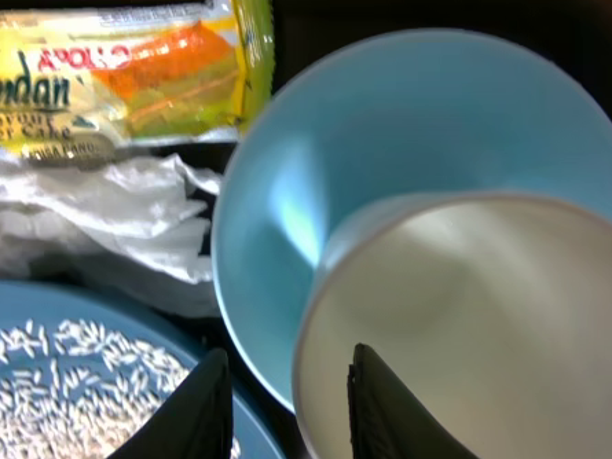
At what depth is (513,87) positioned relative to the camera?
0.412 ft

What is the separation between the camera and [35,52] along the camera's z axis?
5.86 inches

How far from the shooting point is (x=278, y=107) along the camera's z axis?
12.6 centimetres

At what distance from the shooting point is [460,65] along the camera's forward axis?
125 mm

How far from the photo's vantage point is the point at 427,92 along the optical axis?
0.133m

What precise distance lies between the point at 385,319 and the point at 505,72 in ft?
0.310

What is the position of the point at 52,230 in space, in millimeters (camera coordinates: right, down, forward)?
(-83, 0, 141)

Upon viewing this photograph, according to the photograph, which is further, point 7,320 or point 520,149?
point 7,320

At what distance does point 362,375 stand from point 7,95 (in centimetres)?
15.5

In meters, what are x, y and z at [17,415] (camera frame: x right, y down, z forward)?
(-0.119, 0.077, 0.177)

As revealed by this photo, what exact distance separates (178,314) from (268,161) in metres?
0.067

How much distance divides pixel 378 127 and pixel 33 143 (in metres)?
0.119

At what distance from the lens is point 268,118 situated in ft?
0.412

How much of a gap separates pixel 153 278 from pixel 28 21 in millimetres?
96

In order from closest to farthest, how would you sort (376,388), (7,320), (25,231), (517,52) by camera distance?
(376,388) < (517,52) < (25,231) < (7,320)

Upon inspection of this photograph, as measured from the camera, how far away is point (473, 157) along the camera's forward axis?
14.4cm

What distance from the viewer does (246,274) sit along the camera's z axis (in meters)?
0.133

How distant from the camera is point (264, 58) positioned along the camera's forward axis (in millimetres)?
155

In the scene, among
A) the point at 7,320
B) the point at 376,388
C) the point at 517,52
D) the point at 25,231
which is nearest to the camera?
the point at 376,388

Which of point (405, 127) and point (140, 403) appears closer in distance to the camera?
point (405, 127)

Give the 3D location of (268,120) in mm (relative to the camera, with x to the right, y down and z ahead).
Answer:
(-11, -31, 126)

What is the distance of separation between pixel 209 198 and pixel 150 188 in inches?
0.77

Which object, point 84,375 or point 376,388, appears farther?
point 84,375
